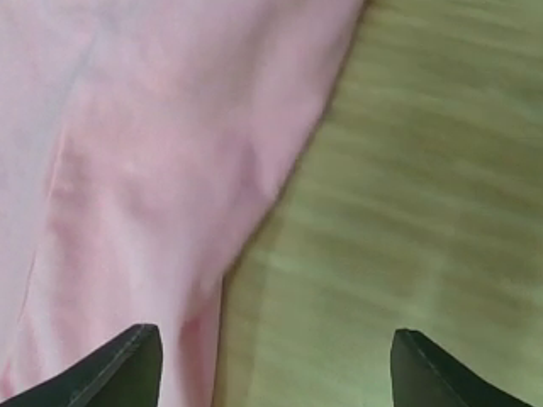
Query: What's the distance from my viewpoint to point (x=494, y=124)? Answer in millimetres.
Result: 195 millimeters
Query: From this vantage point, how far off is point (x=399, y=119)? Answer in millimetres.
Result: 206 millimeters
Query: How far do you reckon point (x=61, y=228) is from point (x=472, y=338)? Answer in millimetres.
Result: 156 millimeters
Query: How far is point (x=506, y=334) from me, looking through this camera? Answer in millimetres.
Result: 196 millimeters
Query: In this picture, how far from the camera is point (x=472, y=338)? Answer in millimetres.
Result: 201 millimeters
Query: Depth of point (x=61, y=228) from the viewer? Answer in millimetres.
Result: 257 millimeters
Query: Tell me the distance between the camera and point (x=262, y=70). Answer in millimetres.
Result: 222 millimeters
